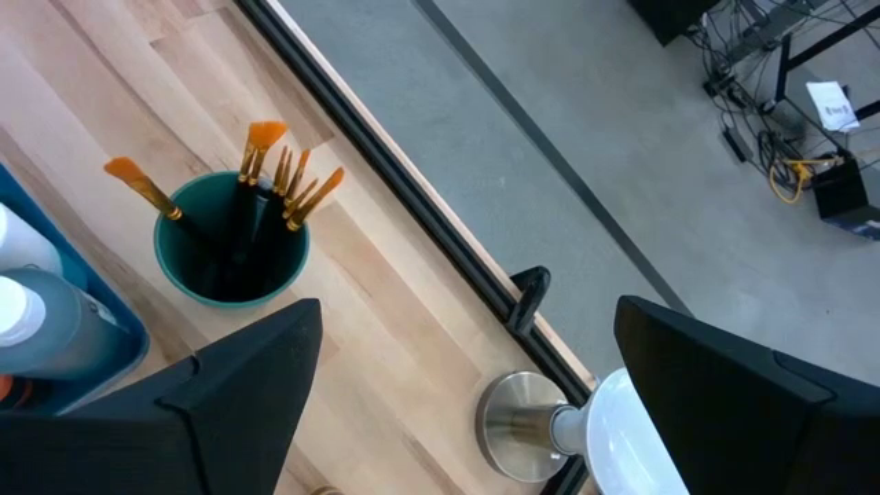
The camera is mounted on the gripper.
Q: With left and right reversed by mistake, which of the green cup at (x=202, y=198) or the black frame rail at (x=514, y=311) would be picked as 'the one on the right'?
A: The green cup
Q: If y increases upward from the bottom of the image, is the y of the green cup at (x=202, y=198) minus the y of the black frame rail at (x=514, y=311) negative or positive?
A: Positive
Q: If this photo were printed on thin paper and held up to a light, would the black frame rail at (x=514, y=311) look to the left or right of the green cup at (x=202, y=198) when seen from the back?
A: Left
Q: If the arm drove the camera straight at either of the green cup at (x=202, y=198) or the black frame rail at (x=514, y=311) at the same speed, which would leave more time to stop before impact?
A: The black frame rail
